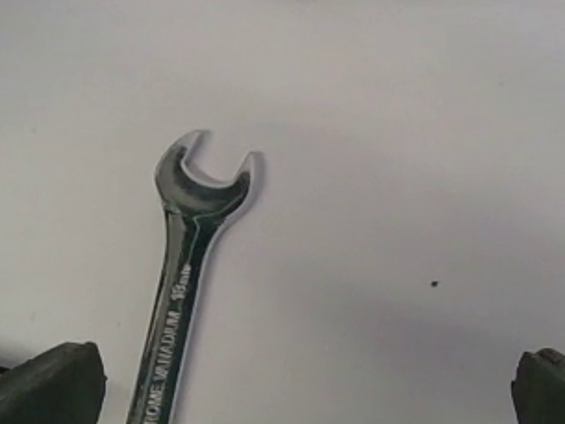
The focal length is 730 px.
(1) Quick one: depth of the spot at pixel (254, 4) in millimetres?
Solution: 288 mm.
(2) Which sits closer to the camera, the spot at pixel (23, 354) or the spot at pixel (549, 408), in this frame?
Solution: The spot at pixel (549, 408).
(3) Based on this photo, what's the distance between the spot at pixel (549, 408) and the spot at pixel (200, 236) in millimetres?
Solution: 147 mm.
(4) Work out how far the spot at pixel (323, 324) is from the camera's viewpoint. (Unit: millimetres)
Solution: 236 mm.
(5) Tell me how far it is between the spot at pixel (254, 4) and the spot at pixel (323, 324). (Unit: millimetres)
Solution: 129 mm.
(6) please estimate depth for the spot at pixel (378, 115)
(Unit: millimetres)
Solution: 266 mm.
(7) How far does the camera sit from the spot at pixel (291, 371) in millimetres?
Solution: 231 mm.
